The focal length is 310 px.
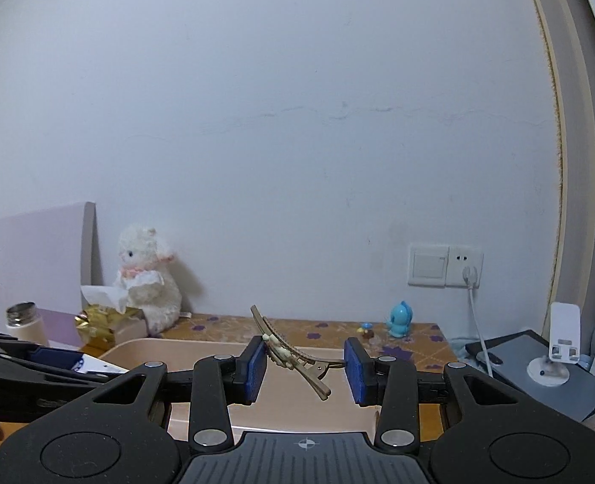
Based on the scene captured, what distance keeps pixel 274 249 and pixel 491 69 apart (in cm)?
64.6

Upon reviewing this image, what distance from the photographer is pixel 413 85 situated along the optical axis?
576 millimetres

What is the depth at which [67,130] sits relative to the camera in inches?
27.48

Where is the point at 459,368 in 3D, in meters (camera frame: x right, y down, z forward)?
(0.050, 0.038, 0.083)

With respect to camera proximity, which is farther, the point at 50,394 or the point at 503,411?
the point at 50,394

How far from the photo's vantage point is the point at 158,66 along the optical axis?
2.091ft

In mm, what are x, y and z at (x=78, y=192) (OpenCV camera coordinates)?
(-602, -151, 721)

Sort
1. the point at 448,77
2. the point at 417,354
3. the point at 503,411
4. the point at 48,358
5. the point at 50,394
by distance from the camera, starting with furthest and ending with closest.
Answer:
the point at 448,77, the point at 417,354, the point at 48,358, the point at 50,394, the point at 503,411

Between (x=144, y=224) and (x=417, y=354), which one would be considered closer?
(x=417, y=354)

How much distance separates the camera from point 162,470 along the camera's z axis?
42mm

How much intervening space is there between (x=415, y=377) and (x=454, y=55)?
72.2 cm

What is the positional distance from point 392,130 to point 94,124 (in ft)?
2.44

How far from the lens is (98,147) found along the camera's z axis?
27.20 inches

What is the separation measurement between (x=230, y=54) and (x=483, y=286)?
2.520 feet

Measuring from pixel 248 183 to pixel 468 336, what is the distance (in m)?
0.60

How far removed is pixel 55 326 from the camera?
0.68 m

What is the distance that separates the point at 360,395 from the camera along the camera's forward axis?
0.09 m

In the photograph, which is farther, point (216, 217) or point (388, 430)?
point (216, 217)

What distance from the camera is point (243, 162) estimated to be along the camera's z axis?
2.137 feet

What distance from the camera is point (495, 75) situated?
539mm

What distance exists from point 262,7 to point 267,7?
0.01m

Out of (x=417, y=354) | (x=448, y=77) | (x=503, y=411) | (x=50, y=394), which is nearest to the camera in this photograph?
(x=503, y=411)

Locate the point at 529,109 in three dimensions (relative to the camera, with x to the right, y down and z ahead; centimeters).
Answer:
(52.6, -32.0, 53.9)
